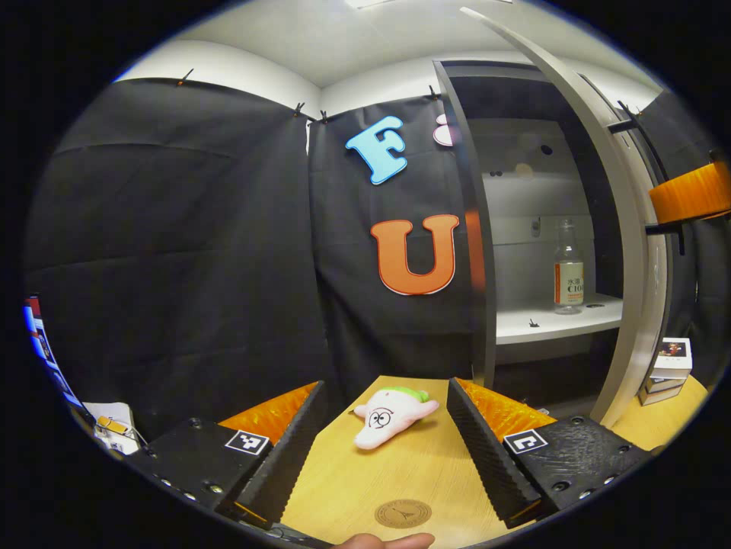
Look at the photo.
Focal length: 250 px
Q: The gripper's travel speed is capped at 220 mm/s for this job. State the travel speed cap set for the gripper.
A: 220 mm/s
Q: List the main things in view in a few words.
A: plush toy, table, open cabinet, bottle, letters, black curtains
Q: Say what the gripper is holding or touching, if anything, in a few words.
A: nothing, the jaws are open
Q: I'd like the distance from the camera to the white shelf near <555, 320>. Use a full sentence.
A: Along the camera's viewing axis, the white shelf near <555, 320> is 290 millimeters out.
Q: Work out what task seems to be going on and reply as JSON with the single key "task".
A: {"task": "picking up the plush toy from the table"}
